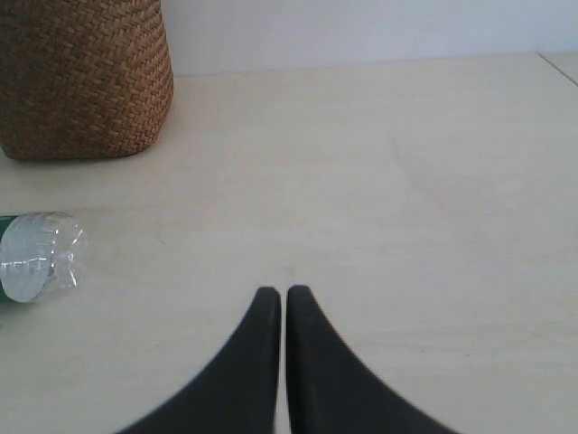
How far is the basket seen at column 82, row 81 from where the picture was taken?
Approximately 416 millimeters.
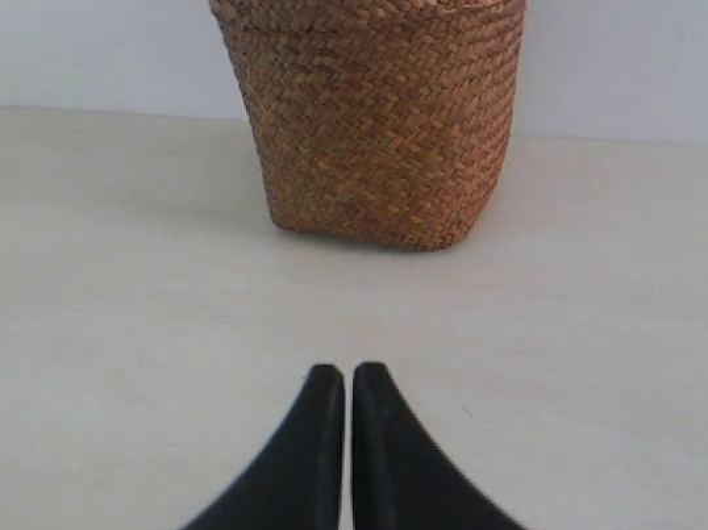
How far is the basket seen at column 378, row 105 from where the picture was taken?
Approximately 401 millimeters.
